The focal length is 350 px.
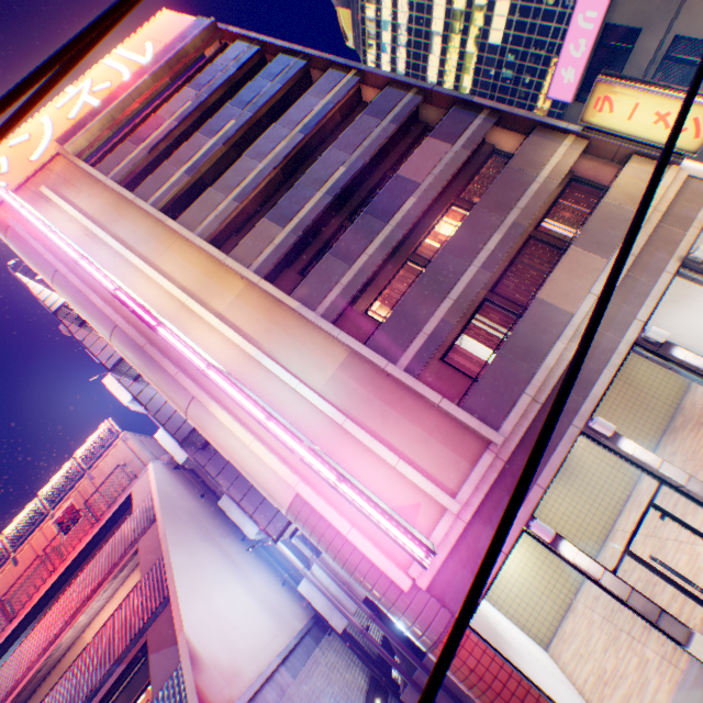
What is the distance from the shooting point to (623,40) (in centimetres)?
1738

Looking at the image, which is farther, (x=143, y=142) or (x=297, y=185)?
(x=143, y=142)

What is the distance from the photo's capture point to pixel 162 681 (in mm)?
8570

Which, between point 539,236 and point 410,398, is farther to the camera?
point 539,236

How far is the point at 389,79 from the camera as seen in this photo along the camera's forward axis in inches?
571

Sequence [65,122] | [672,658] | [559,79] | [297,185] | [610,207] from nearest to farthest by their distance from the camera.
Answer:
1. [672,658]
2. [610,207]
3. [297,185]
4. [65,122]
5. [559,79]

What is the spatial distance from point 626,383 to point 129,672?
21328mm

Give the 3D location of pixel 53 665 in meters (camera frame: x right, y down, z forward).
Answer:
(-10.88, 11.45, 12.83)

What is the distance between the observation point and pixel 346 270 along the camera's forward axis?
1148cm

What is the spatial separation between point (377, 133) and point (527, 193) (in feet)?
20.3

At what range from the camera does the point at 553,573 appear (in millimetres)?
13734

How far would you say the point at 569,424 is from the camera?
28.9 feet

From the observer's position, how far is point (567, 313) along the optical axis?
9.63m

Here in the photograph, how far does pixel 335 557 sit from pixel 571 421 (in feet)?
22.5

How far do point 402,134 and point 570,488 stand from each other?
16.5 metres

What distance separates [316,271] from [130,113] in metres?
14.4

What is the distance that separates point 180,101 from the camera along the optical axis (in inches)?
662

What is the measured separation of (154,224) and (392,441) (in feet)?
41.8

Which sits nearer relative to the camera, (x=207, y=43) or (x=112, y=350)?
(x=112, y=350)

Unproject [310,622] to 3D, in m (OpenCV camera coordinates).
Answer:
(-1.55, 10.16, 13.19)

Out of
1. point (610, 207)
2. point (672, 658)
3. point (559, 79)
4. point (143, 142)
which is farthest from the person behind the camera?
point (559, 79)

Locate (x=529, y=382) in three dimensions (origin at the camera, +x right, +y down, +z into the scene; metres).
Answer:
(4.65, 0.81, 9.15)

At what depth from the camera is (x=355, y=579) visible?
8664 mm
